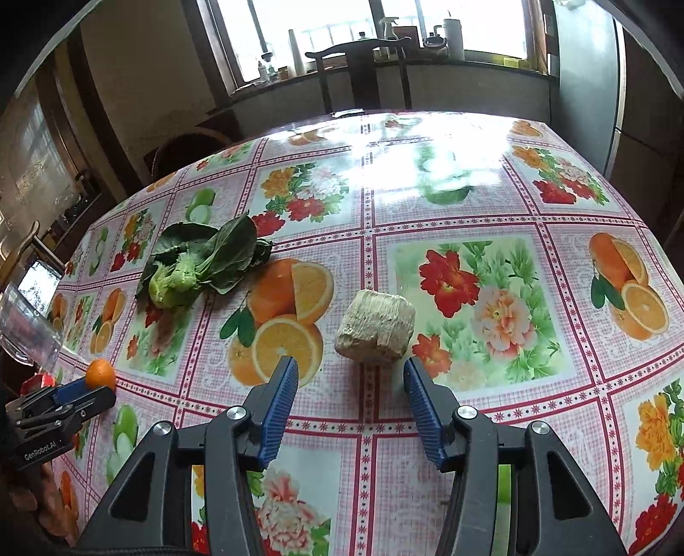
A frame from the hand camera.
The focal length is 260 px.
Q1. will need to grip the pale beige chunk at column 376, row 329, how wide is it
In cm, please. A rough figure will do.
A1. 3 cm

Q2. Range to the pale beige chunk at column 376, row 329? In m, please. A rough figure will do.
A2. 0.11 m

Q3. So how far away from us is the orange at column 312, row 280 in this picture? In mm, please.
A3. 170 mm

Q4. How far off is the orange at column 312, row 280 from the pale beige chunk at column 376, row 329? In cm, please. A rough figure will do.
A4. 7 cm

